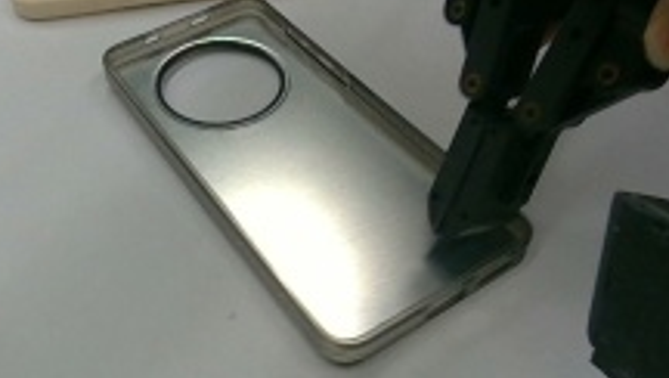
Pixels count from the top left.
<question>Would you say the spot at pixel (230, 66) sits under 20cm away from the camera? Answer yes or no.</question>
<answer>No.</answer>
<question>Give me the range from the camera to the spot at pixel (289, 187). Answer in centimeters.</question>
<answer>24.4cm.</answer>
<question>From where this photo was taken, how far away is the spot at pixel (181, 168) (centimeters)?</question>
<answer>24.7cm.</answer>
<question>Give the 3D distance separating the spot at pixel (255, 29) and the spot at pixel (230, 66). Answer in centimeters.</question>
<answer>2.8cm.</answer>
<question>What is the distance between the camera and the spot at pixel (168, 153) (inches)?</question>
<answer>9.9in.</answer>
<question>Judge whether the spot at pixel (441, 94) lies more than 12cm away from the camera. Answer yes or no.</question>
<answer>Yes.</answer>
